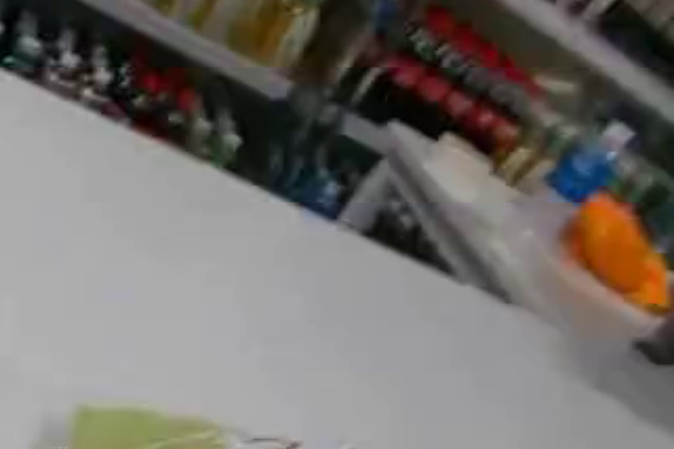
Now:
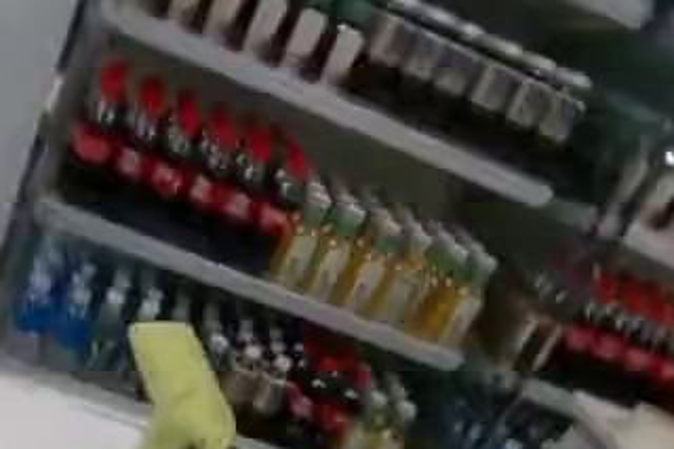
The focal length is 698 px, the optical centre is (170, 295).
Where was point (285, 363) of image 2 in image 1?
[105, 77]
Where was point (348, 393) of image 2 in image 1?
[172, 116]
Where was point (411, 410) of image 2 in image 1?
[236, 141]
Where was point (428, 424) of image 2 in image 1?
[251, 154]
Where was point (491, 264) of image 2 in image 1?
out of view
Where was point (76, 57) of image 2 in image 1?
out of view
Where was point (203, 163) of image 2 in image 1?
out of view
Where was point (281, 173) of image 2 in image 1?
out of view
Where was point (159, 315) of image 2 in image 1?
out of view
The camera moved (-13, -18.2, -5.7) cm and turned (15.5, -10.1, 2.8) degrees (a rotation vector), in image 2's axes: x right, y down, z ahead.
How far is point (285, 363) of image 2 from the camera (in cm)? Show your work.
In image 1: (105, 77)
Lens distortion: small
With the camera's turn undone = (105, 77) rotated by (-15.5, 10.1, -2.8) degrees = (224, 273)
Disparity in y = 273 − 363 = -90 px
Pixels from centre = 273 − 295 = -22 px
Depth = (focal length × move down − pixels from centre × move ahead) / disparity = (698 × (-18.2) − (-22) × (-5.7)) / (-90) = (-12703.6 − 125.4) / (-90) = -12829 / (-90) = 142.5 cm
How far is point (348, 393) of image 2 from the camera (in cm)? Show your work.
In image 1: (172, 116)
Lens distortion: small
With the camera's turn undone = (172, 116) rotated by (-15.5, 10.1, -2.8) degrees = (291, 305)
Disparity in y = 305 − 393 = -88 px
Pixels from centre = 305 − 295 = 10 px
Depth = (focal length × move down − pixels from centre × move ahead) / disparity = (698 × (-18.2) − 10 × (-5.7)) / (-88) = (-12703.6 − (-57)) / (-88) = -12646.6 / (-88) = 143.7 cm
